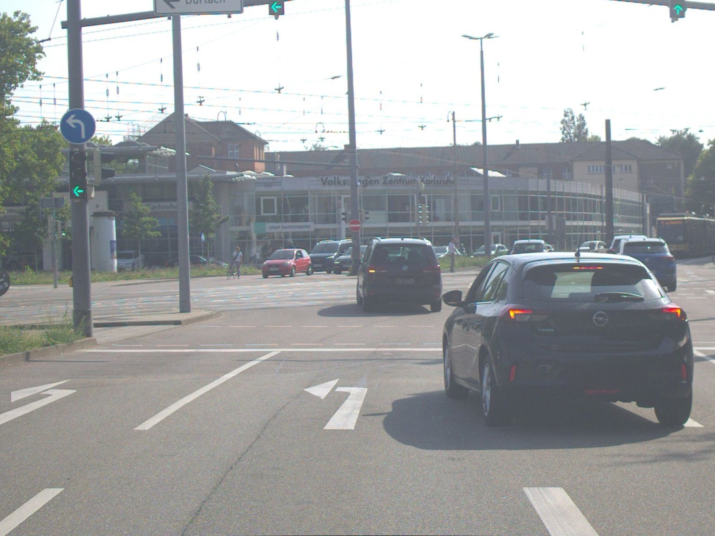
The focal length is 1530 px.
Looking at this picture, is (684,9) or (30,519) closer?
(30,519)

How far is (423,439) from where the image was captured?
11967 mm

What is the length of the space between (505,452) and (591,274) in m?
1.54

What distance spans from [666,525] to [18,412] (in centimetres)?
719

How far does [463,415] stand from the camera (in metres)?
13.7

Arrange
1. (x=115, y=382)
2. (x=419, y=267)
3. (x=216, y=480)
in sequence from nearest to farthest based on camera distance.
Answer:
1. (x=216, y=480)
2. (x=115, y=382)
3. (x=419, y=267)

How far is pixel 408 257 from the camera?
115ft

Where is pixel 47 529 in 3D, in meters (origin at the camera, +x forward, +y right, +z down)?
(8.18, -1.66, 1.39)

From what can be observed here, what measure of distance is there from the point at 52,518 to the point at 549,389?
4.44 meters

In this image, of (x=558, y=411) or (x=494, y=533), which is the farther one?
(x=558, y=411)

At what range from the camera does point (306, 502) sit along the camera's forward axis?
9.02m

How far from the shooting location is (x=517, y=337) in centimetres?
1166

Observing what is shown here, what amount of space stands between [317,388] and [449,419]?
3144 millimetres

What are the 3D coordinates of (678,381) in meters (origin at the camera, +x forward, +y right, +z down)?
(11.57, 2.43, 0.85)

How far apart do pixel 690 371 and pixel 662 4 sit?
1588cm

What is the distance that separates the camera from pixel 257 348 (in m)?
22.8

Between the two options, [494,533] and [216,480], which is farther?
[216,480]

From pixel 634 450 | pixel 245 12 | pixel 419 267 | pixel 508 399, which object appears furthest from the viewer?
pixel 419 267

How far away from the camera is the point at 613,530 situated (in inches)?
324

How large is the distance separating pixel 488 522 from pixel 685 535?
107 centimetres

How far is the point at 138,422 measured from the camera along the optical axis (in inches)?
512

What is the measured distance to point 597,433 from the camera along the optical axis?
1256 cm

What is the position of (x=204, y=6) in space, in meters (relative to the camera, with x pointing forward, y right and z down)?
(25.77, -2.57, -4.37)
